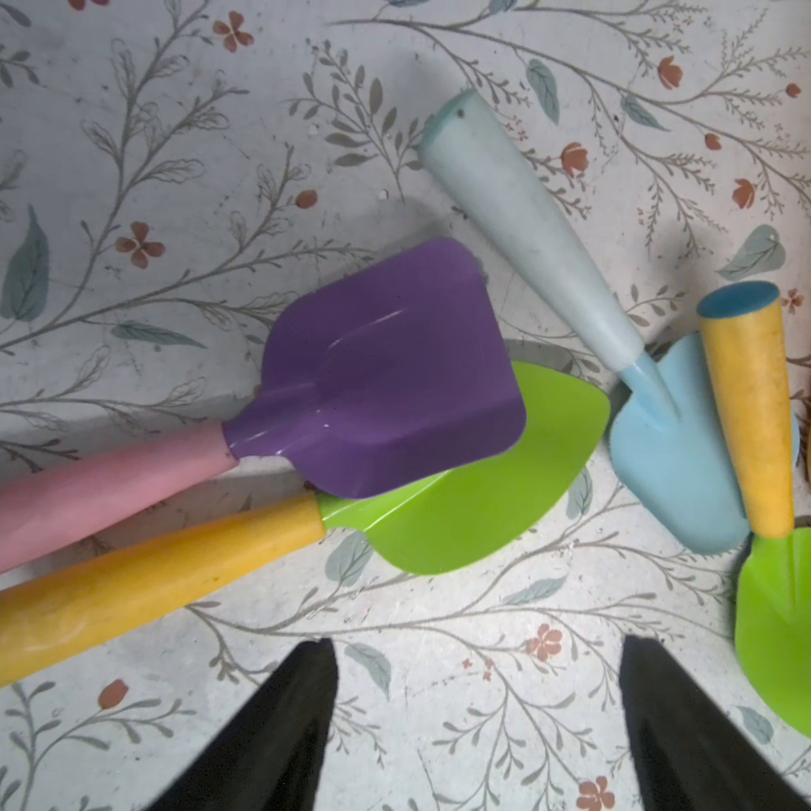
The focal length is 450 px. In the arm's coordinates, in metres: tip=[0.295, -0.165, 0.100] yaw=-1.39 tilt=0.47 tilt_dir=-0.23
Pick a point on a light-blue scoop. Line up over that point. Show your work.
Light-blue scoop: at (672, 465)
Where the gripper would land: (430, 540)
Error right in the picture ≈ 0.104 m
Error up in the picture ≈ 0.022 m
Picture right, in the arm's axes = (cos(yaw), sin(yaw)) = (cos(-1.39), sin(-1.39)) = (0.180, -0.984)
Picture up, in the arm's axes = (-sin(yaw), cos(yaw)) = (0.984, 0.180)
Move = error right × picture right + error up × picture up = 0.104 × (0.180, -0.984) + 0.022 × (0.984, 0.180) = (0.040, -0.098) m
Target = tip + move = (0.295, -0.165) + (0.040, -0.098) = (0.335, -0.263) m
Length of the move = √(0.040² + (-0.098)²) = 0.106 m
Lined up before the move (within 0.02 m)? 0.106 ≥ 0.02, so no
